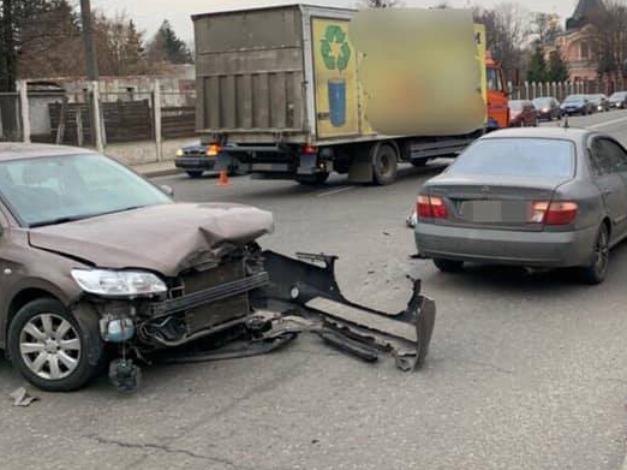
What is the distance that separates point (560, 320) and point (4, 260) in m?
4.12

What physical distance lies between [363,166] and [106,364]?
469 inches

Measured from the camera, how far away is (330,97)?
15.7 meters

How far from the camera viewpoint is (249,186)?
18.7 meters

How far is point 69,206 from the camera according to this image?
612 cm

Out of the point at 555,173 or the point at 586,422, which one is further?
the point at 555,173

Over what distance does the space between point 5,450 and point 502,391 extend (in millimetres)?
2793

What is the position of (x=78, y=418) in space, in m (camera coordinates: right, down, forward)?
(-1.32, 1.03, 5.10)

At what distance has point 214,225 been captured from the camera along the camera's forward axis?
5.79 m

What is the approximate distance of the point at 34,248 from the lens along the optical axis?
5559mm

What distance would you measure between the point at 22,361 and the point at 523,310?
12.8 feet

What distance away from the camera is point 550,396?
5.11m

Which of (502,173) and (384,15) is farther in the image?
(384,15)

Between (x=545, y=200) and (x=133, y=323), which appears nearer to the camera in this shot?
(x=133, y=323)

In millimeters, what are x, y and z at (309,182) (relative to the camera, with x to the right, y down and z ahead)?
(-68, -1024, 16653)

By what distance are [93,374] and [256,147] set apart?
10774 millimetres

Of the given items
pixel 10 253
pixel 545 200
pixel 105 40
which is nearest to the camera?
pixel 10 253

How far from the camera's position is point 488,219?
7592 millimetres

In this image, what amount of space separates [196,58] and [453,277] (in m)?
9.48

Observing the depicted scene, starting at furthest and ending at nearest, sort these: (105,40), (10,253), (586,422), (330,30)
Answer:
(105,40) → (330,30) → (10,253) → (586,422)

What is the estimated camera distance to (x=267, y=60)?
606 inches

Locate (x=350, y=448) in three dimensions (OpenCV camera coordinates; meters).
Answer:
(0.19, 1.10, 4.48)

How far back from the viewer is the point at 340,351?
6114mm
